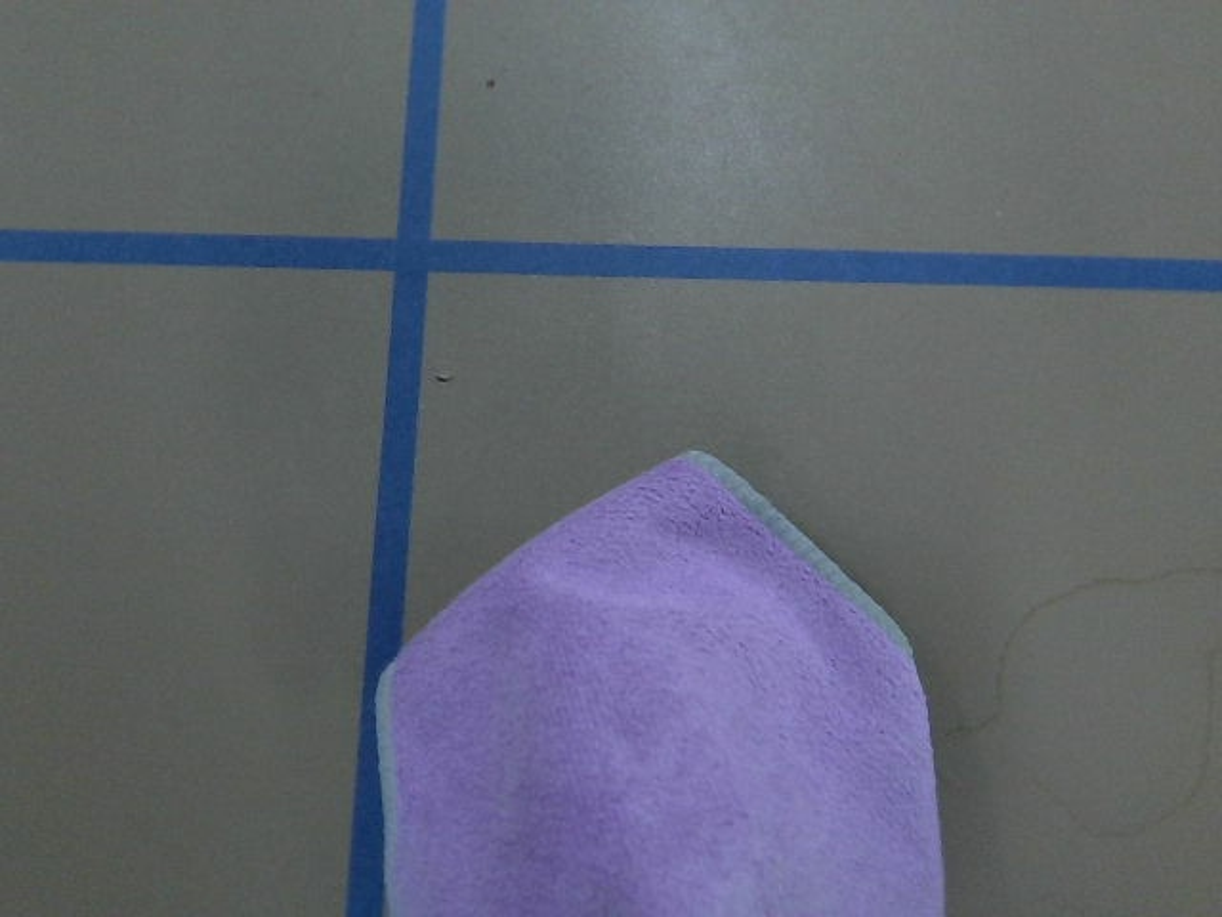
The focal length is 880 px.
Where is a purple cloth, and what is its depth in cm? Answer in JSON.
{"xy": [652, 721], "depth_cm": 18.5}
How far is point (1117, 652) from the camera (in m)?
0.251
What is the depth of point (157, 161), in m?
0.271
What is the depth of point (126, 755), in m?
0.244
